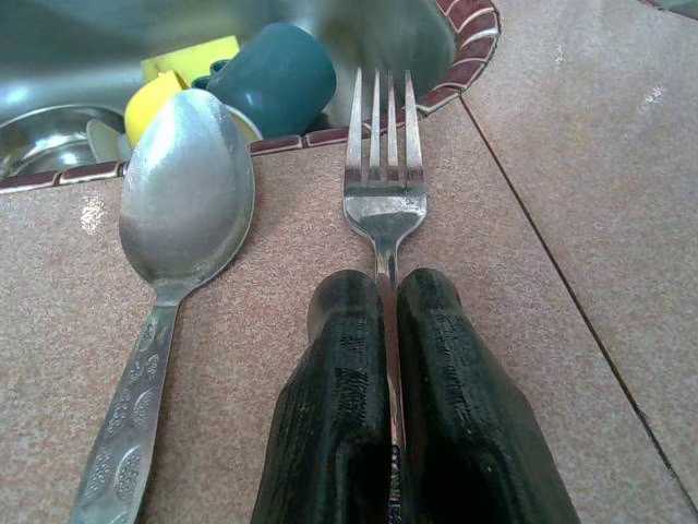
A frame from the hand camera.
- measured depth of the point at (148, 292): 4in
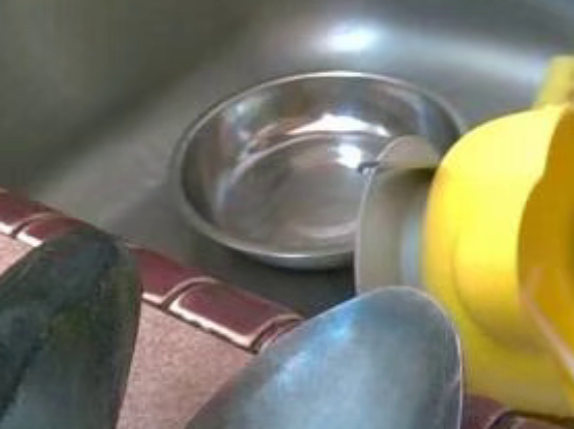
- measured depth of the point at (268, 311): 6in
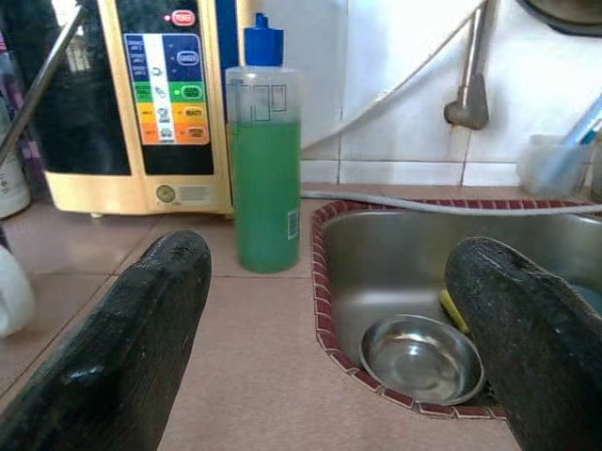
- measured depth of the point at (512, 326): 3in
